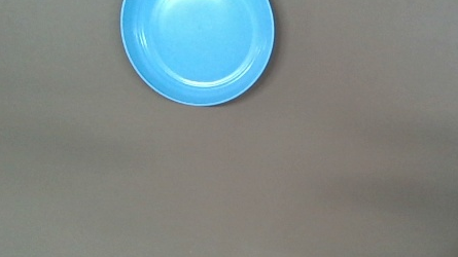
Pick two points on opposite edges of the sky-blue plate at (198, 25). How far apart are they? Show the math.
Actual size ≈ 20.0 cm
Edges: (120, 27), (275, 27)
Size in pixels = 275 - 120 = 155 px
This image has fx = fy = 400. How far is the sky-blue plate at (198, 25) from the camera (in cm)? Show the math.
Distance from the camera = focal length · actual size / size in pixels = 400 · 20.0 / 155 = 51.6 cm
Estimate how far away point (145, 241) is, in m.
0.61
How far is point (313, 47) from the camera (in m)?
0.53
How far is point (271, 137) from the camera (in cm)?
56.3
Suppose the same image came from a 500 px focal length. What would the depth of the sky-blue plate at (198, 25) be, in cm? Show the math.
Distance from the camera = focal length · actual size / size in pixels = 500 · 20.0 / 155 = 64.5 cm
